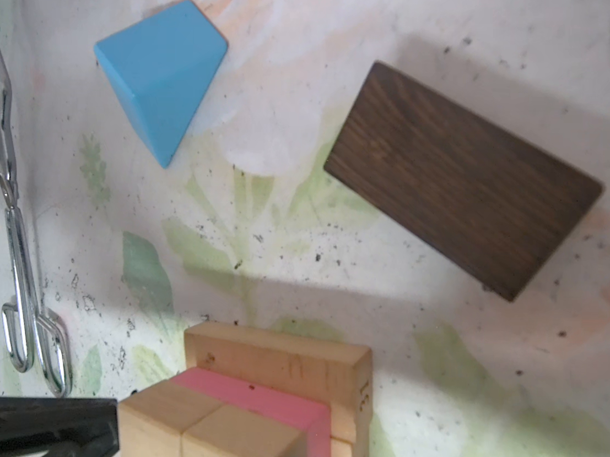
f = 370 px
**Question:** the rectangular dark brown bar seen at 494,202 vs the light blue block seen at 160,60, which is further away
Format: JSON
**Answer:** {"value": "light blue block"}

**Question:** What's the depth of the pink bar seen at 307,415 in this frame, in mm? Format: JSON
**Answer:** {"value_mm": 111}

